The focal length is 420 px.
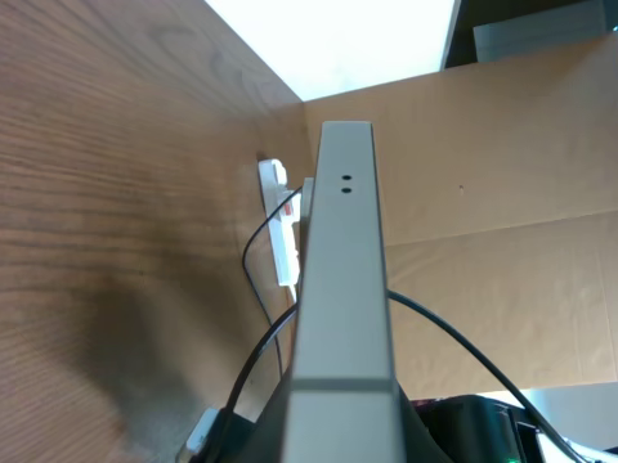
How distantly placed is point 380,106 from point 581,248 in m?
0.60

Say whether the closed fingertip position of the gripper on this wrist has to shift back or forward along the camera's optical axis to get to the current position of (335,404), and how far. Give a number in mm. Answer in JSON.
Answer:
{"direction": "back", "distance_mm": 23}

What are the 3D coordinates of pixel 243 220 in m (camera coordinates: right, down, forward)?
(-0.089, -0.015, 0.596)

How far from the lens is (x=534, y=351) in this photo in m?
0.95

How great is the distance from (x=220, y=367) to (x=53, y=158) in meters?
0.27

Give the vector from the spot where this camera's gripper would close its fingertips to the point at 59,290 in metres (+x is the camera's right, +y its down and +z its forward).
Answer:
(-0.166, 0.004, 0.187)

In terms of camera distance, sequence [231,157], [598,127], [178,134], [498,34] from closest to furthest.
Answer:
[178,134]
[231,157]
[598,127]
[498,34]

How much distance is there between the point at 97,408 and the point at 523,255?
937mm

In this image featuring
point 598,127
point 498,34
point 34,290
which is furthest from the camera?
point 498,34

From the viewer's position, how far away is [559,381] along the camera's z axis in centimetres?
94.3

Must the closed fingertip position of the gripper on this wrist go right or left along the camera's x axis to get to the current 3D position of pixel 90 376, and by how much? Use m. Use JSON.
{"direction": "left", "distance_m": 0.154}

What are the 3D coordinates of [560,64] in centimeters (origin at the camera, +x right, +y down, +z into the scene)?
(59.5, -39.5, 93.0)

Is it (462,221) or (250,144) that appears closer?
(250,144)

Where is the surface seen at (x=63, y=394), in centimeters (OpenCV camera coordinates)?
(-15.0, 10.1, 27.1)

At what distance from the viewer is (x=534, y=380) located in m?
0.95

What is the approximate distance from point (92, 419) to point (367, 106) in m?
0.94

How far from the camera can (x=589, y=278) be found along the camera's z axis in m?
0.93

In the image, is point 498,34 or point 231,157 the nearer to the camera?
point 231,157

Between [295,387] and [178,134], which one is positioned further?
[178,134]

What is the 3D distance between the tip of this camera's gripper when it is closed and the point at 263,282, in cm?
53.9

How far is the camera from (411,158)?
102.6 centimetres

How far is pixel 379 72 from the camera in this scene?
98.6 cm

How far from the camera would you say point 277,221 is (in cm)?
68.7

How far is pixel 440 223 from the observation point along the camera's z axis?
1007 millimetres

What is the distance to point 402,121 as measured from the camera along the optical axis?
3.392 feet

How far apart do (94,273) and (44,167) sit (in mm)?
78

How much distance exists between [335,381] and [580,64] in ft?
3.72
